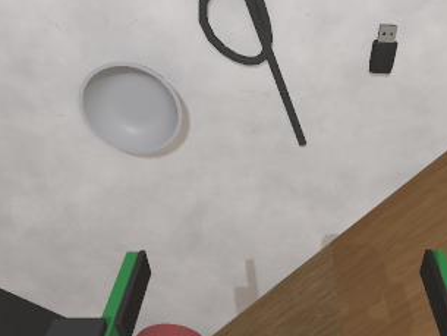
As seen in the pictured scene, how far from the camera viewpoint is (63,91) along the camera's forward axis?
353 mm

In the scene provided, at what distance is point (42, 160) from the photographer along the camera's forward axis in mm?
397

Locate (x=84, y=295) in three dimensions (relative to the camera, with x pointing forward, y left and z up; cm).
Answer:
(50.2, 14.9, -13.9)

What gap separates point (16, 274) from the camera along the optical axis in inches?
19.39

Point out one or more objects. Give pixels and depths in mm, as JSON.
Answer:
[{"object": "plug", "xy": [384, 50], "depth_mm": 290}, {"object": "bowl", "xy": [129, 108], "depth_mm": 349}]

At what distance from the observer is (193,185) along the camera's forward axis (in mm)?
393

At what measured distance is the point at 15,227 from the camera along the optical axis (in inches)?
17.74

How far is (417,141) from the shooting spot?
1.107 feet

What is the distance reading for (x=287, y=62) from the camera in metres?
0.31

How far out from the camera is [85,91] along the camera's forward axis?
0.33 metres
